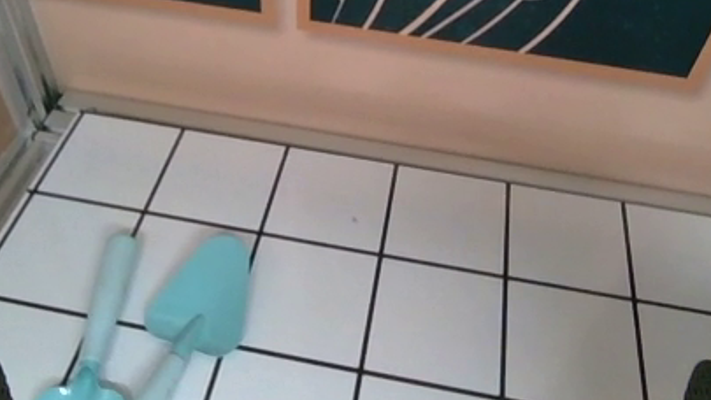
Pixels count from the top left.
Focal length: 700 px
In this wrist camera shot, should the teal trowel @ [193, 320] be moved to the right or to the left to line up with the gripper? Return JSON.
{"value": "right"}
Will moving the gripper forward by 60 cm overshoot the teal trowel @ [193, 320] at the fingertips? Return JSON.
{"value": true}
